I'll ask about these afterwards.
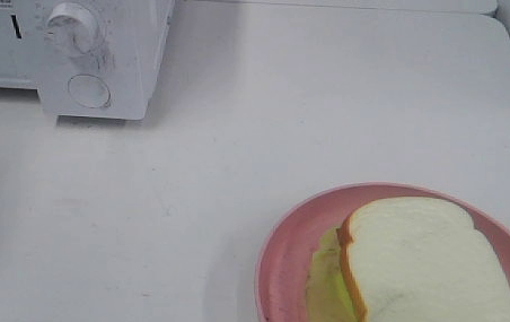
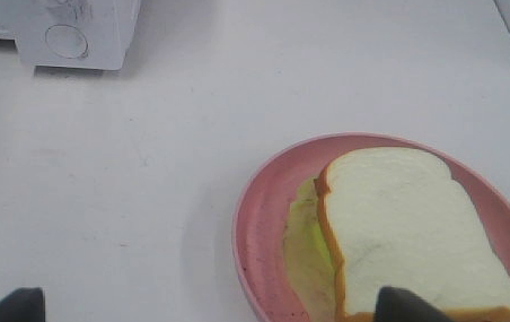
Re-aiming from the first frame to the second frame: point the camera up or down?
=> Down.
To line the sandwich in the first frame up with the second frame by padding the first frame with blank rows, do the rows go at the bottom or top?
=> Bottom.
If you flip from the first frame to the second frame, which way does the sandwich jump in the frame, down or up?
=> Up.
